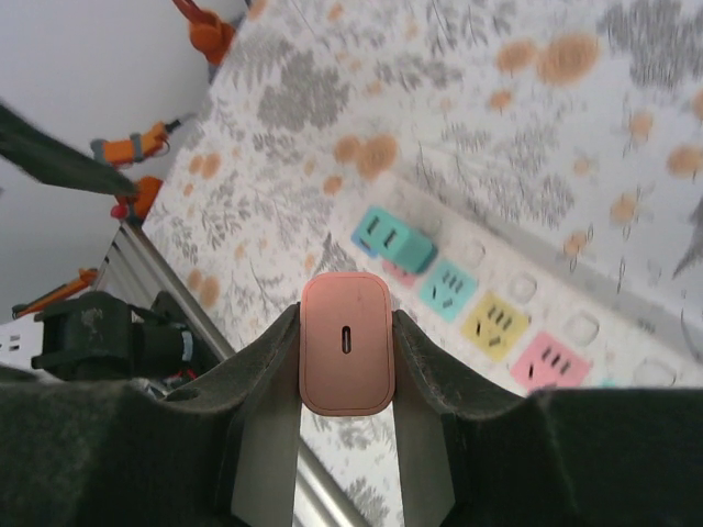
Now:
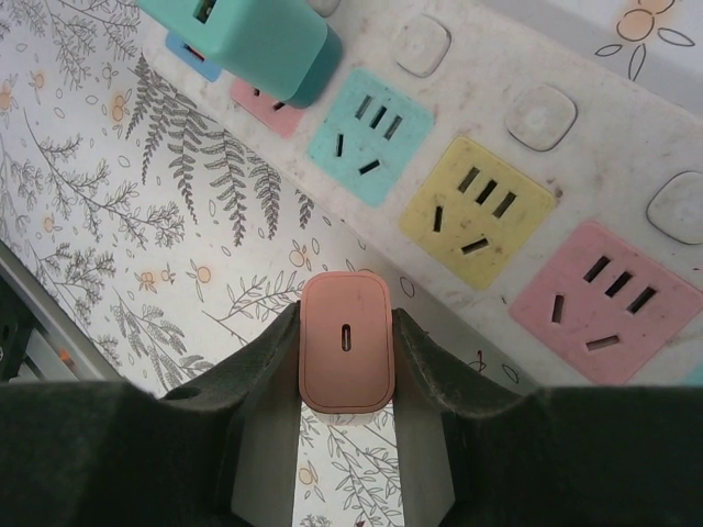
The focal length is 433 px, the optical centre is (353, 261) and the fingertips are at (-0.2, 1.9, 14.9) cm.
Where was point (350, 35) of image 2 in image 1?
[441, 246]
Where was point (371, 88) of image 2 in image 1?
[450, 269]
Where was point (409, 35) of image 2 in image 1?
[467, 249]
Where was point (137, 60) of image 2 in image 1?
[324, 239]
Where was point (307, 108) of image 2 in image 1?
[419, 275]
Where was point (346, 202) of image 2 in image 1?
[435, 319]
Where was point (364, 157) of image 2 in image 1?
[445, 300]
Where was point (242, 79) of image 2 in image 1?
[389, 261]
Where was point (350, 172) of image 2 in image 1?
[439, 306]
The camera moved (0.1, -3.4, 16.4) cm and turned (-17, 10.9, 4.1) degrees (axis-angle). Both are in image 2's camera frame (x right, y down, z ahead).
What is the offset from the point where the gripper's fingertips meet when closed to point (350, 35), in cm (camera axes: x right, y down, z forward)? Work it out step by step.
Match in image 1: (441, 246)
Lens distortion: small
With the camera's turn undone = (441, 246) rotated by (17, -10.9, -4.1) degrees = (353, 110)
Shift in y = 110 - 35 = 75 px
Pixels from centre = 110 - 261 = -151 px
Depth = (focal length * move down - pixels from centre * move ahead) / shift = (433 * (-3.4) - (-151) * 16.4) / 75 = (-1472.2 - (-2476.4)) / 75 = 1004.2 / 75 = 13.4 cm
Right of the camera = (x - centre x) * depth / focal length = (350 - 353) * 13.4 / 433 = -0.1 cm
Down from the camera = (y - centre y) * depth / focal length = (35 - 261) * 13.4 / 433 = -7.0 cm
From the fingertips = (right, down, depth) - fingertips = (-0.1, -7.0, 13.4) - (-0.2, 1.9, 14.9) = (0.1, -8.9, -1.5) cm
Between the fingers? no
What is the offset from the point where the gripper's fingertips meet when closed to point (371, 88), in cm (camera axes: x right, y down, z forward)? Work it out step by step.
Match in image 1: (450, 269)
Lens distortion: small
With the camera's turn undone = (450, 269) rotated by (17, -10.9, -4.1) degrees = (363, 134)
Shift in y = 134 - 88 = 46 px
Pixels from centre = 134 - 261 = -127 px
Depth = (focal length * move down - pixels from centre * move ahead) / shift = (433 * (-3.4) - (-127) * 16.4) / 46 = (-1472.2 - (-2082.8)) / 46 = 610.6 / 46 = 13.3 cm
Right of the camera = (x - centre x) * depth / focal length = (371 - 353) * 13.3 / 433 = 0.6 cm
Down from the camera = (y - centre y) * depth / focal length = (88 - 261) * 13.3 / 433 = -5.3 cm
From the fingertips = (right, down, depth) - fingertips = (0.6, -5.3, 13.3) - (-0.2, 1.9, 14.9) = (0.8, -7.2, -1.6) cm
Between the fingers? no
